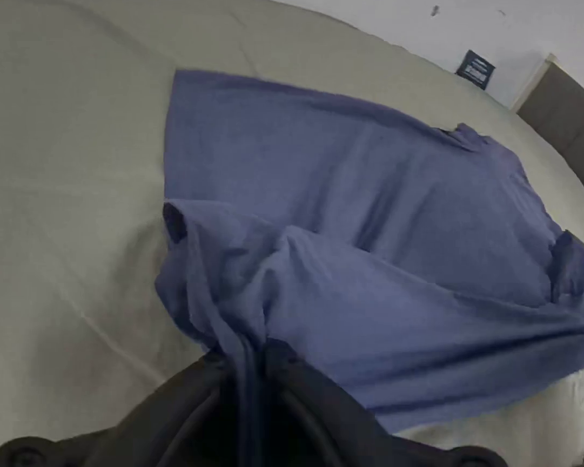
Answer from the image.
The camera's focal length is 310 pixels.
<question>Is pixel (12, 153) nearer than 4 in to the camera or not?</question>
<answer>No</answer>
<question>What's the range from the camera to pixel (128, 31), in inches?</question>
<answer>12.9 in</answer>
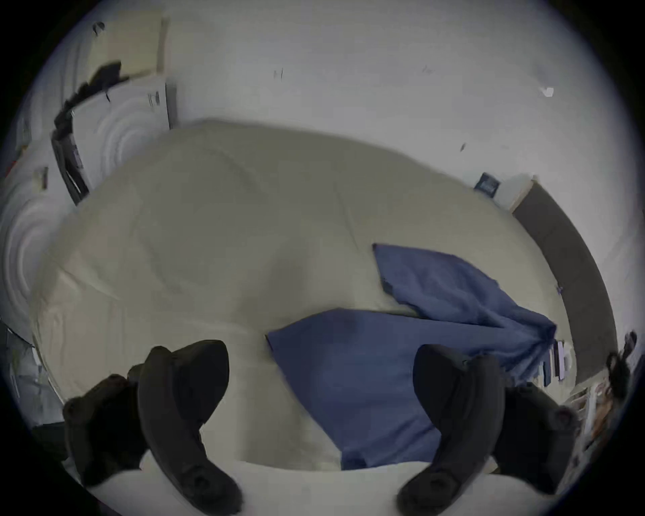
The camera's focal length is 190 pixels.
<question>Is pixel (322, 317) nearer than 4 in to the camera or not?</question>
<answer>No</answer>
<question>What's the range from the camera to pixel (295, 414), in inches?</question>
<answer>6.2 in</answer>
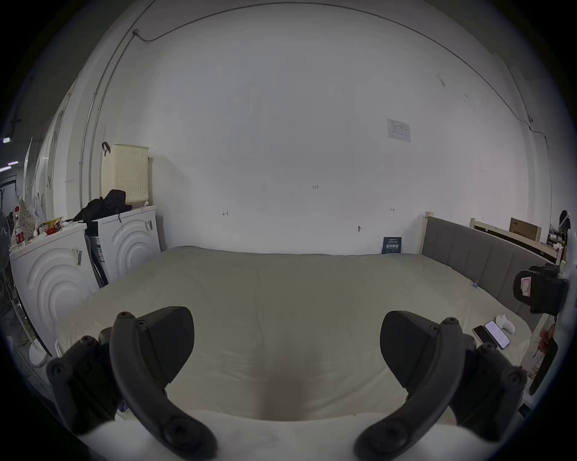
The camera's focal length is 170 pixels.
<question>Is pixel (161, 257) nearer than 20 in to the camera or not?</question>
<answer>No</answer>
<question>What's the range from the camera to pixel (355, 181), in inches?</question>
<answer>43.3 in</answer>
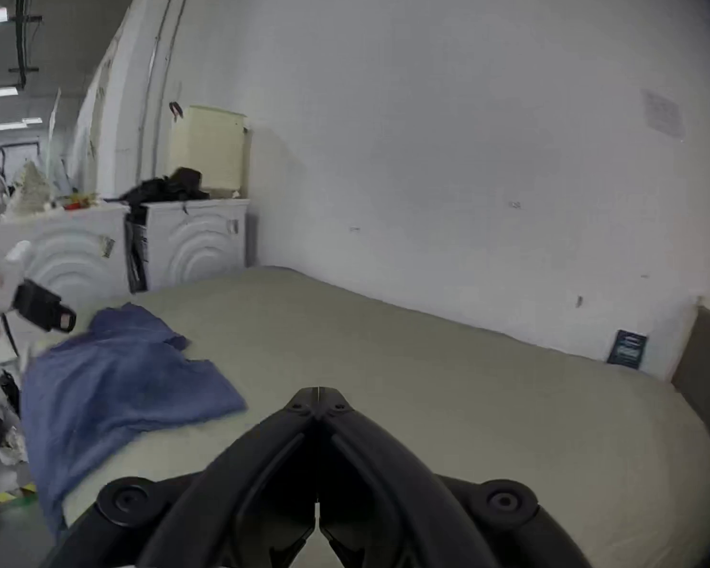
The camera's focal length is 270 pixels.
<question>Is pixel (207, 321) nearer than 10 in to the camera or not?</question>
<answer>No</answer>
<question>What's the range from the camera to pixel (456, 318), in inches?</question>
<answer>40.8 in</answer>
